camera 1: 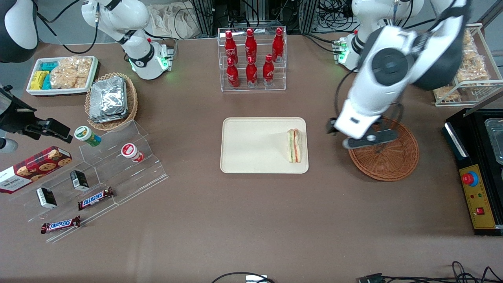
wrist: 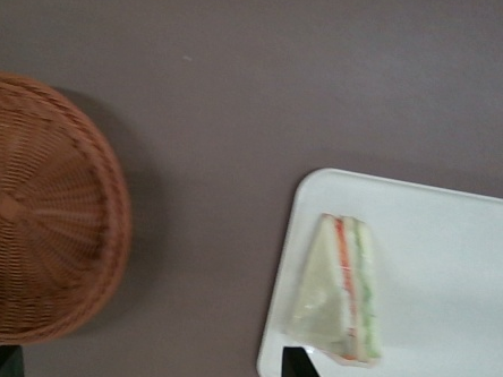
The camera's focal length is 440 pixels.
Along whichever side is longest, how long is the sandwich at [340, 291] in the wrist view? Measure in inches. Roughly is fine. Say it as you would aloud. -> Six inches.
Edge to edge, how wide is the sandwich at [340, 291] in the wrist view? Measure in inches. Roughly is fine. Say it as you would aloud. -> Three inches.
